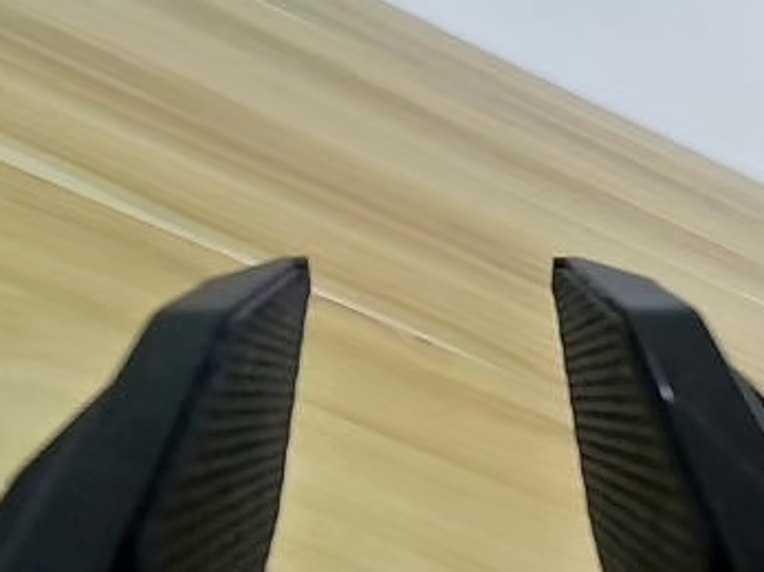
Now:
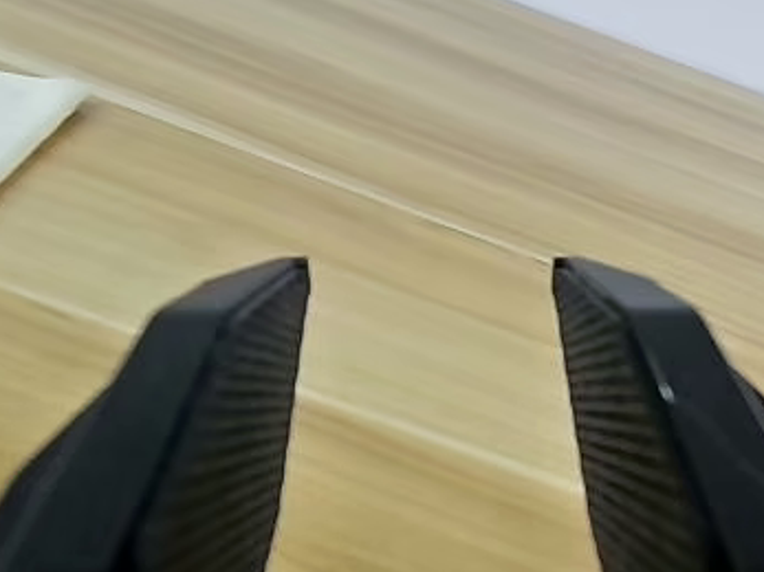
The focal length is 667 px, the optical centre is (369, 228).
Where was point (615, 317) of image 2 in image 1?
on the gripper
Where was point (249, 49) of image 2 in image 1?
[137, 81]
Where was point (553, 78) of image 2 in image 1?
[467, 123]
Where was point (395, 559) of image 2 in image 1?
out of view
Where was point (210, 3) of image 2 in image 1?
[99, 24]
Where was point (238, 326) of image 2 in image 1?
on the gripper
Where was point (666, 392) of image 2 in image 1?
on the gripper
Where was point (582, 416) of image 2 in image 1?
on the gripper
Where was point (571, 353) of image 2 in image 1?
on the gripper
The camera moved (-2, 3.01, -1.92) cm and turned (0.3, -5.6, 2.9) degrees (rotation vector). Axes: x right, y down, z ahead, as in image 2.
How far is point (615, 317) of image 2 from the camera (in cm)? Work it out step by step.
In image 1: it moves with the camera, so can't triangulate
Depth ~ 7.3 cm
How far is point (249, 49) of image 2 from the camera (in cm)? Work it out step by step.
In image 1: (137, 81)
Lens distortion: small
With the camera's turn undone = (137, 81) rotated by (-0.3, 5.6, -2.9) degrees = (201, 99)
Parallax in y = 99 - 49 = 50 px
Pixels from centre = 99 - 228 = -129 px
Depth = (focal length * move down - pixels from centre * move ahead) / parallax = (667 * 3.01 - (-129) * (-1.92)) / 50 = (2007.67 - 247.68) / 50 = 1759.99 / 50 = 35.2 cm
